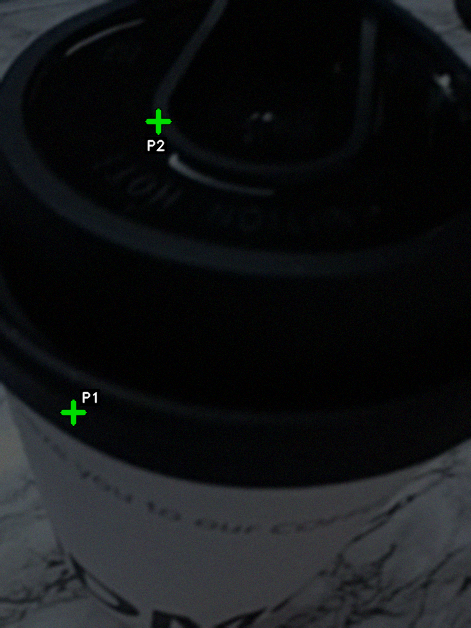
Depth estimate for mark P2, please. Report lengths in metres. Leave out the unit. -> 0.097
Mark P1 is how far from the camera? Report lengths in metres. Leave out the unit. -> 0.085
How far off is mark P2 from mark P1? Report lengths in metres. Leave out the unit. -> 0.038
